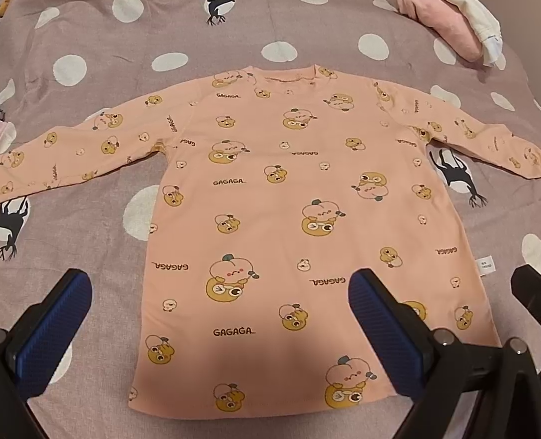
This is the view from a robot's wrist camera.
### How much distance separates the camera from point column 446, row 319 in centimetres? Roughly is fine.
26 centimeters.

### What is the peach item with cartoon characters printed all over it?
A long-sleeved shirt

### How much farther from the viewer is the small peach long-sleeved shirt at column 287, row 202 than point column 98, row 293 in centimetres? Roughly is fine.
7 centimeters.

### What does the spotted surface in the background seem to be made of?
Woven fabric

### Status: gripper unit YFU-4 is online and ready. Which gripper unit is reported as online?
YFU-4

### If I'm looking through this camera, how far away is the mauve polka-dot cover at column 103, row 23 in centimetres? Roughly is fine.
44 centimeters.

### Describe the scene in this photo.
A peach long-sleeved top with a cartoon print is spread flat with its sleeves stretched out to the sides. It lies on a greyish-mauve cover with white dots and some black animal figures. Dark gripper parts with blue pads reach in from the bottom and right, and some pink and white fabric is bunched at the top right.

